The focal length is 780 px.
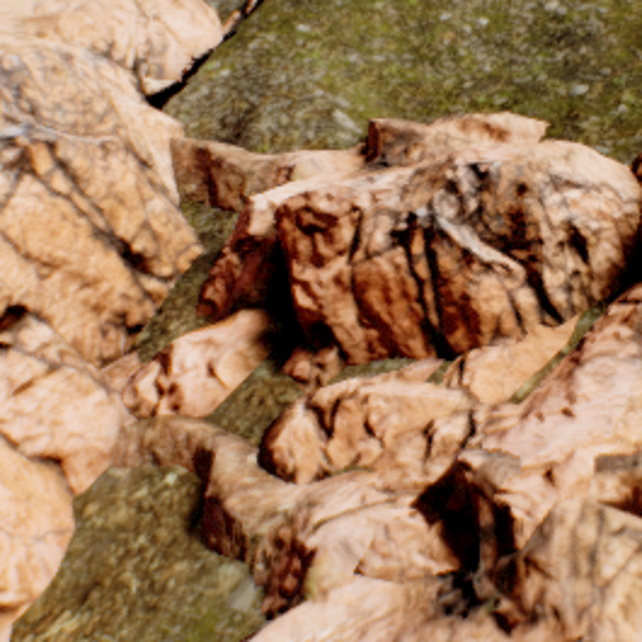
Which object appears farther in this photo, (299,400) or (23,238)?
(23,238)

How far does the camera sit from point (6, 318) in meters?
37.4

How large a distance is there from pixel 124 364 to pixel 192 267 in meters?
7.40

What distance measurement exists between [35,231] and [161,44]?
1171 inches

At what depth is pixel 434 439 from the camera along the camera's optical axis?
98.7 ft

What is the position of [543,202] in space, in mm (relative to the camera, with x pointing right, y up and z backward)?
(9888, 5262, -32932)

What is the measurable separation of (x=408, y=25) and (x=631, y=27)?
18.4 m

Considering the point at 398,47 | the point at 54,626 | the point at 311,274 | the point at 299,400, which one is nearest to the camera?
the point at 54,626

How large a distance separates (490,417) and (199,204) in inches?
1121

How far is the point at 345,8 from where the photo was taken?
62.4m

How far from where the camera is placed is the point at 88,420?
38002mm

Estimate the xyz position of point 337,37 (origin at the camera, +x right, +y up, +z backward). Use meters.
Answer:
(1.34, 22.57, -59.80)

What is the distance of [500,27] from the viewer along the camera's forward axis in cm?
5752

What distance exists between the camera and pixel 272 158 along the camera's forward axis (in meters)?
50.3

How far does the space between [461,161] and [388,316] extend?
7936mm

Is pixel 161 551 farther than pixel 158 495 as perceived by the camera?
No

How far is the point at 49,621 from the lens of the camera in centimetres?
3190

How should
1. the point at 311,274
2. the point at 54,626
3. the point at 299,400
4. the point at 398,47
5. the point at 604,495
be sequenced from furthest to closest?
the point at 398,47 > the point at 311,274 > the point at 299,400 > the point at 54,626 > the point at 604,495

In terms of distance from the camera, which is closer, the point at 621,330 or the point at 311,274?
the point at 621,330

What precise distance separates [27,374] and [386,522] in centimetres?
1860

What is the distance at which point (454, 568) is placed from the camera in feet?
82.5

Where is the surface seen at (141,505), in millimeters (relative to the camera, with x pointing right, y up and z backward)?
(-6747, -7021, -34849)

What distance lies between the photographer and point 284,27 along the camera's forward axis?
201 feet
